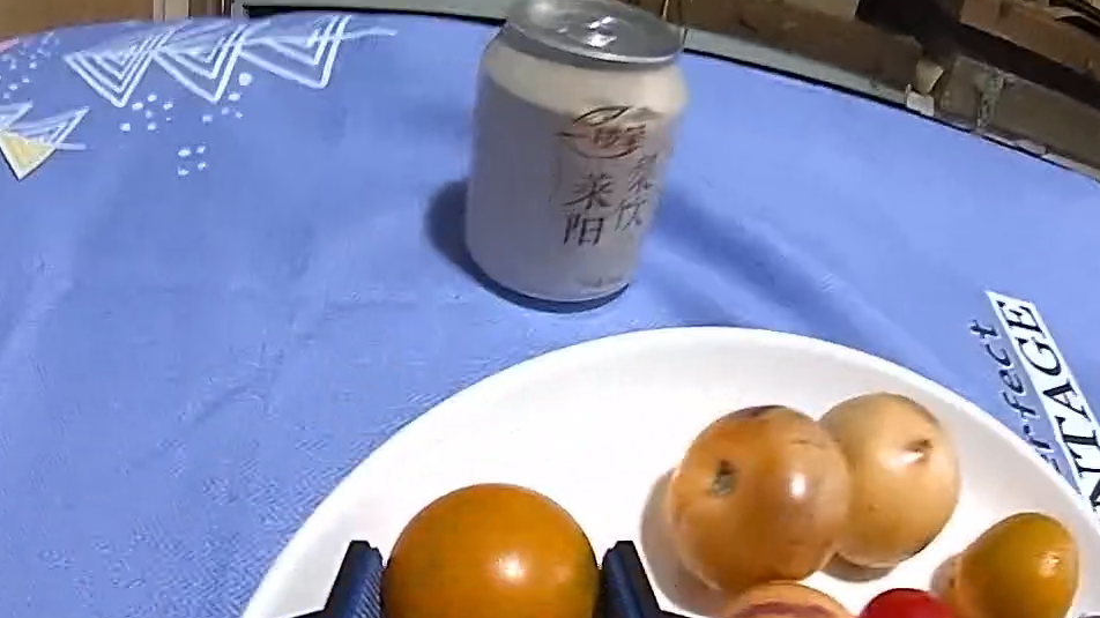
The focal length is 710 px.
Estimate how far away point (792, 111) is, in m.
0.359
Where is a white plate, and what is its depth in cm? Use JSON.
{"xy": [593, 388], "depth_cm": 17.2}
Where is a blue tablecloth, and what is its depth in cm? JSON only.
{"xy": [36, 379], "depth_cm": 19.1}
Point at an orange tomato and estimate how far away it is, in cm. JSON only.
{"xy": [489, 586], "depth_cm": 11.0}
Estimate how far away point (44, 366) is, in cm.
19.5
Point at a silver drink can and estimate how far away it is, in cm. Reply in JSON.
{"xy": [573, 163], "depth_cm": 19.5}
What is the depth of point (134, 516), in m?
0.168
